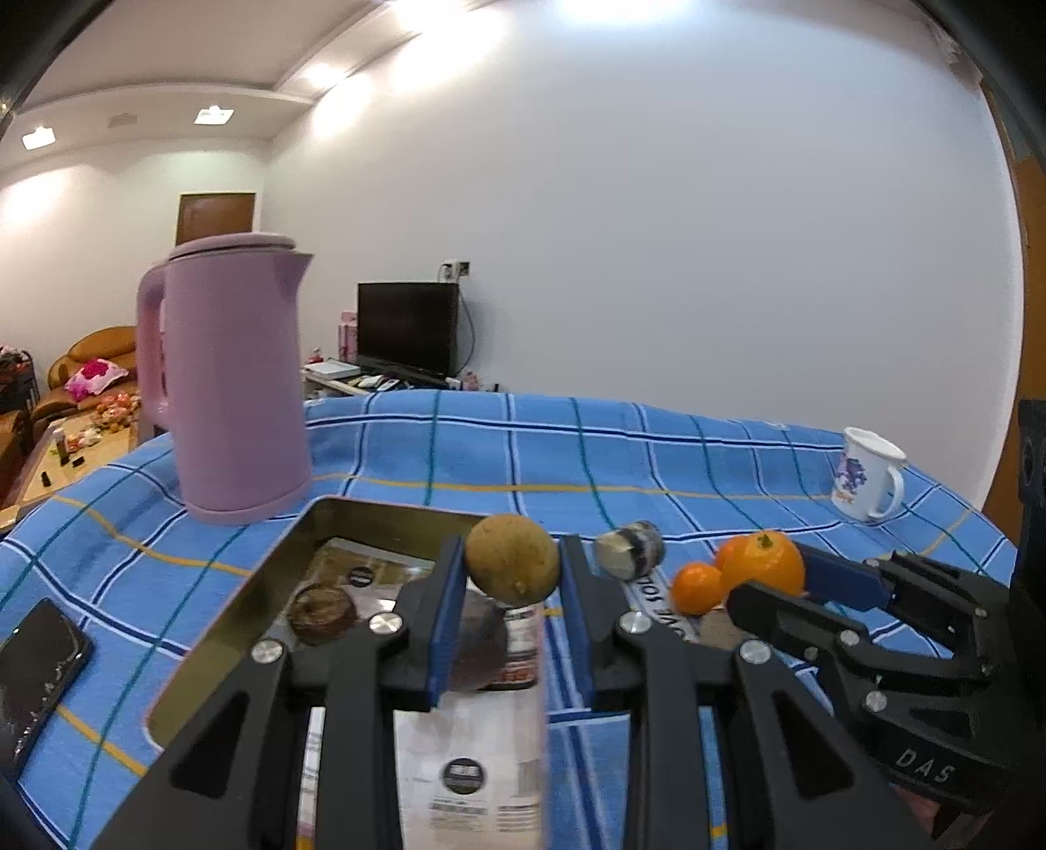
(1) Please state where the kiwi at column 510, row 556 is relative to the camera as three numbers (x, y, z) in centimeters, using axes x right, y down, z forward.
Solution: -0.1, 2.9, 10.6
